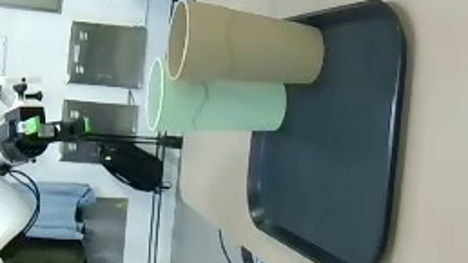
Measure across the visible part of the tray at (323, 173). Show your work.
Actual size ≈ 26.4 cm
Edge pixels: (313, 260), (338, 7)
Apparent size = sqrt((338 - 313)^2 + (260 - 7)^2) = 254 px
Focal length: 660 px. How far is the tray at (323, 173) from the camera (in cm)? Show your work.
Distance from the camera = focal length * actual size / apparent size = 660 * 26.4 / 254 = 68.6 cm
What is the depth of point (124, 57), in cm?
439.0
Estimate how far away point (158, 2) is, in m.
4.438
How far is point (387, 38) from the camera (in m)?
0.585
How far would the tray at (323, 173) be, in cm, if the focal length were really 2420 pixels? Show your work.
Distance from the camera = focal length * actual size / apparent size = 2420 * 26.4 / 254 = 251.5 cm
